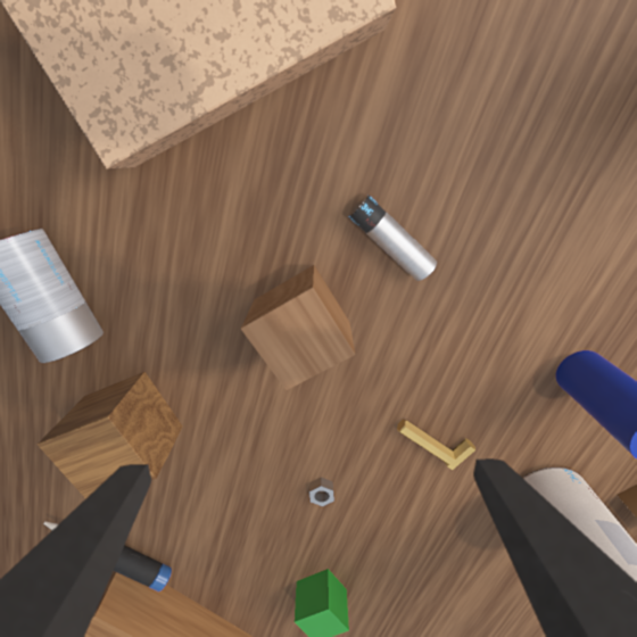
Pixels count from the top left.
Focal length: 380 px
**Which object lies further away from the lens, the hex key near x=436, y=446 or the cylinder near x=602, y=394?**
The hex key

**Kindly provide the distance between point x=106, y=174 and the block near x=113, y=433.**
13.1 centimetres

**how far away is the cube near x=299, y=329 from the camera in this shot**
18.0 centimetres

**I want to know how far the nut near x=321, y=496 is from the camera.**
27.0 centimetres

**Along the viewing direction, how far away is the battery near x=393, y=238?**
18.9 centimetres

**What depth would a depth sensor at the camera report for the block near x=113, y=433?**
19.8 centimetres

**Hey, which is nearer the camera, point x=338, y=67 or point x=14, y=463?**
Point x=338, y=67

